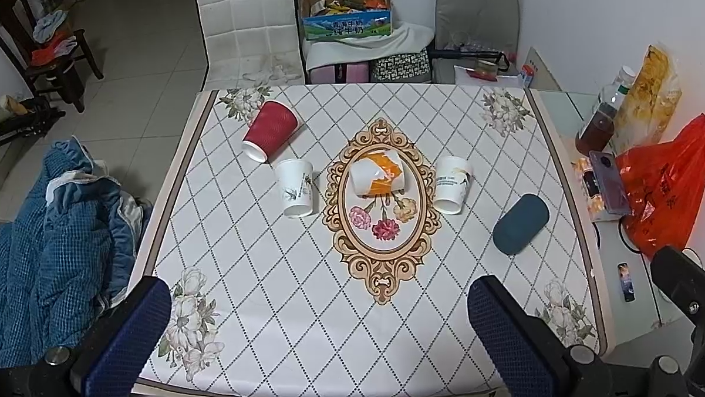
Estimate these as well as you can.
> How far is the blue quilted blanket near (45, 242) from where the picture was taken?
856 millimetres
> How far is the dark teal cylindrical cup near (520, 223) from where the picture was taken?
595 millimetres
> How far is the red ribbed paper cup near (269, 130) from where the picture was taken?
752 millimetres
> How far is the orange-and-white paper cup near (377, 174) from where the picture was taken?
678 millimetres
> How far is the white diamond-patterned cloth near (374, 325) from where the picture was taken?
574 millimetres
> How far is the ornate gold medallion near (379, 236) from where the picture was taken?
673 millimetres
